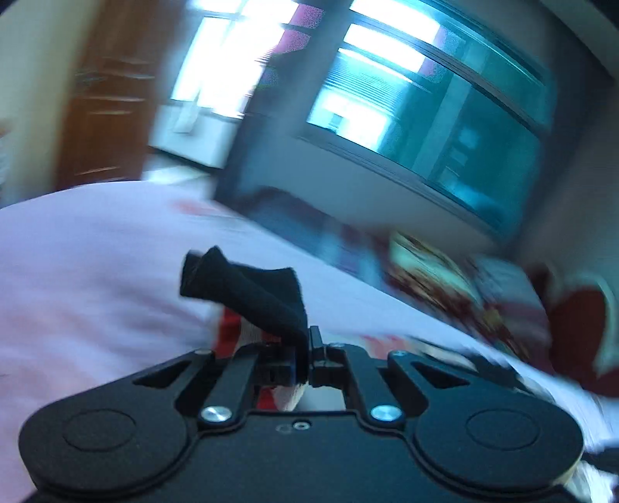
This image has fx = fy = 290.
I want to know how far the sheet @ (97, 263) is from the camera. Its depth is about 0.8ft.
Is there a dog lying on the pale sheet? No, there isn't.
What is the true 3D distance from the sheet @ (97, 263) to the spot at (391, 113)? My estimate is 6.1ft.
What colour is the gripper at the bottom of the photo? The gripper is black.
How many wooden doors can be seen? One door
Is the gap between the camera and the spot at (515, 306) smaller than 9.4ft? Yes.
